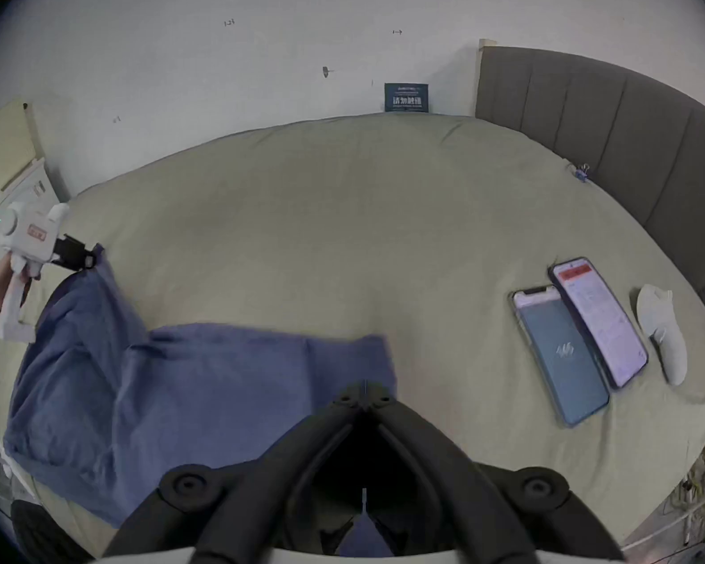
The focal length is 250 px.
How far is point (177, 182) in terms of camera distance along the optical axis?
50.0 centimetres

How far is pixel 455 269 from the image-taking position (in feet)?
0.823

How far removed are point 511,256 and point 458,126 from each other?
56.1 centimetres

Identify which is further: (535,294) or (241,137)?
(241,137)

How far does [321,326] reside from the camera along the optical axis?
0.724ft

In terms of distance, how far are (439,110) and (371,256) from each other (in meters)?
0.936

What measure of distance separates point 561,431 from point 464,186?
0.354 metres

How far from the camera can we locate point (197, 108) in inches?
28.49

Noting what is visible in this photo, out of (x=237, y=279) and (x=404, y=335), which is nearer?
(x=404, y=335)

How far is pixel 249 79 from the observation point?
2.262 feet

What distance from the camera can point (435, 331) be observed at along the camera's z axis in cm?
20.9

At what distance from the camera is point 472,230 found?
0.288 meters

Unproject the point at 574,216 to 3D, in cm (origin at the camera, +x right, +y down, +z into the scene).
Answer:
(34.2, -10.0, 28.1)

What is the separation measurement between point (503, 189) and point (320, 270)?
1.045 feet

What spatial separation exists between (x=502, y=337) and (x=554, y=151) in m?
0.553

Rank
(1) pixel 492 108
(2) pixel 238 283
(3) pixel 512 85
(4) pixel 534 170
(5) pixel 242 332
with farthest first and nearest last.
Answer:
(1) pixel 492 108, (3) pixel 512 85, (4) pixel 534 170, (2) pixel 238 283, (5) pixel 242 332

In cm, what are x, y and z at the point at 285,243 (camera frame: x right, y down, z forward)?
(-8.0, -4.6, 29.6)

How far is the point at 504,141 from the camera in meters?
0.486

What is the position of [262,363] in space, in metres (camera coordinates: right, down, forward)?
(-0.075, 0.068, 0.196)

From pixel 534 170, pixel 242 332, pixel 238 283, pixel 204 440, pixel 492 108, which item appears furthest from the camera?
pixel 492 108

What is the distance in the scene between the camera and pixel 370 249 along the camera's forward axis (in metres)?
0.280

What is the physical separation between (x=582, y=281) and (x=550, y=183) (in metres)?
0.238

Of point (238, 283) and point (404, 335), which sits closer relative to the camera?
point (404, 335)
